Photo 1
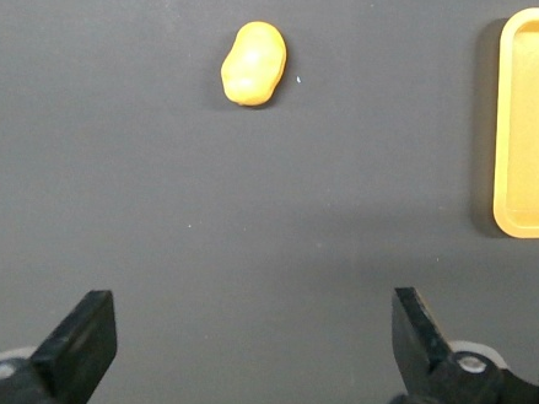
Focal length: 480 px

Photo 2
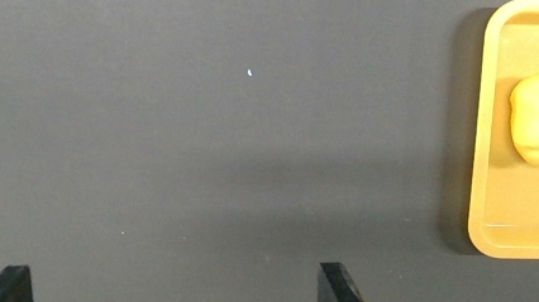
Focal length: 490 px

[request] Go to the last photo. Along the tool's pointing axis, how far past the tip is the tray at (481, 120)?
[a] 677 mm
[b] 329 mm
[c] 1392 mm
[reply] [b] 329 mm
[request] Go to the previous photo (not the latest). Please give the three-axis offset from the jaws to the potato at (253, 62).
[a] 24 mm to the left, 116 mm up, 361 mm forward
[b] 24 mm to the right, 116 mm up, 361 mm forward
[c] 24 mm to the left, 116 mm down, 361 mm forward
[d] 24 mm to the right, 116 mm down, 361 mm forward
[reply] [a] 24 mm to the left, 116 mm up, 361 mm forward
